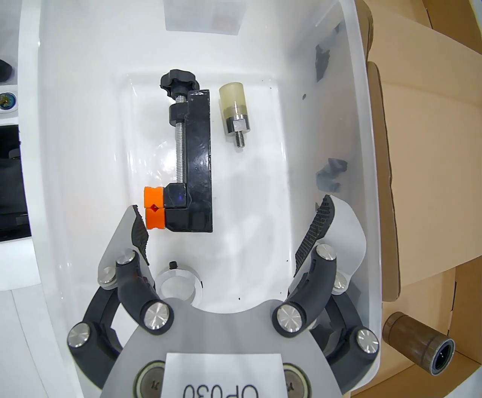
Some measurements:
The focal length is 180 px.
1. What's the physical length of the cream-capped stud? A rough figure will do.
0.07 m.
2. the cream-capped stud broader than 0.049 m
(yes/no)
No.
